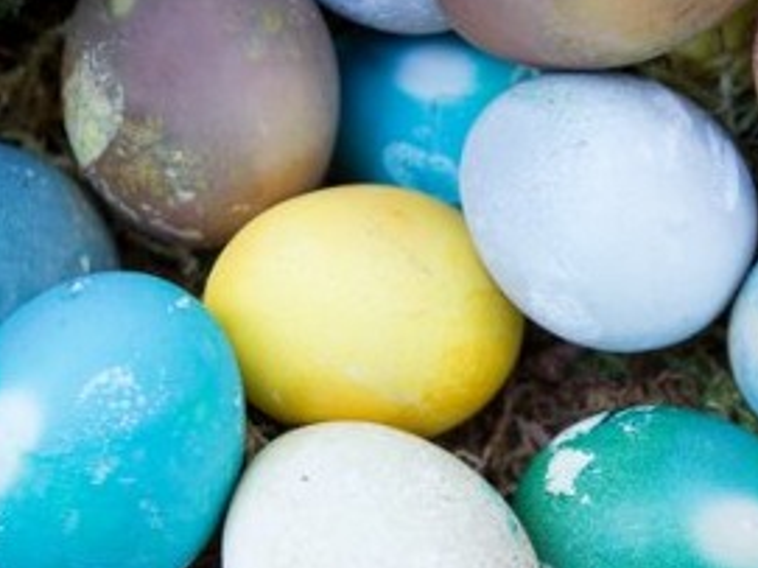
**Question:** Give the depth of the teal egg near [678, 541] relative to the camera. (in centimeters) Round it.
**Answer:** 37 centimeters.

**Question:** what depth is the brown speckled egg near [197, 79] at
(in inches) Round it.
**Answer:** It's roughly 15 inches from the lens.

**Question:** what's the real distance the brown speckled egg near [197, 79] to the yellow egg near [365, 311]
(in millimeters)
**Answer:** approx 48 millimeters

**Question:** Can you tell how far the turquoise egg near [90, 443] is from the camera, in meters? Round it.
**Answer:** Roughly 0.35 meters.

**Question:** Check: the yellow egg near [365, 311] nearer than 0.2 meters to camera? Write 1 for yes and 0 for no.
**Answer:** 0

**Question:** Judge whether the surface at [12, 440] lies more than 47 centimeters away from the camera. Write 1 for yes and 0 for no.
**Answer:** 0

